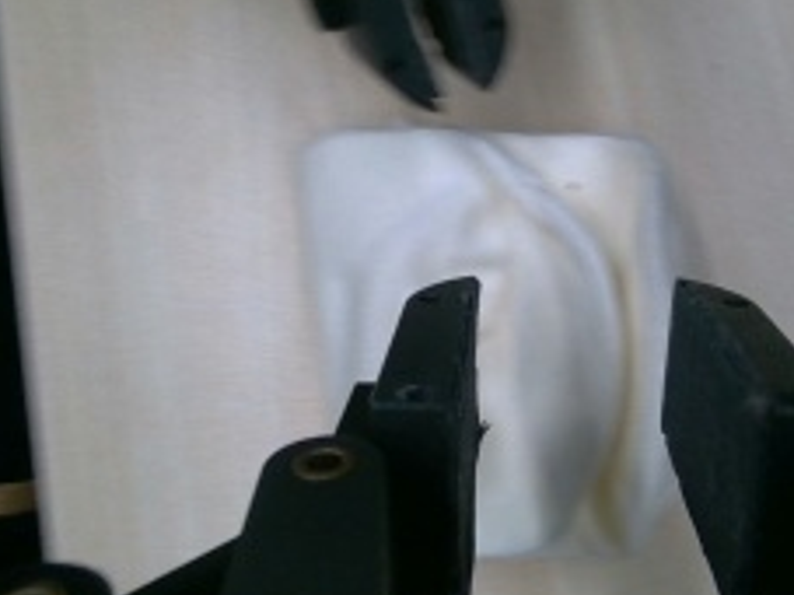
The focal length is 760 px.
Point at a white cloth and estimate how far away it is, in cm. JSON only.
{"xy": [540, 215], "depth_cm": 13.7}
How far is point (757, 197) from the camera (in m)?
0.173
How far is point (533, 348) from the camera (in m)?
0.131
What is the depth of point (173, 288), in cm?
17.3
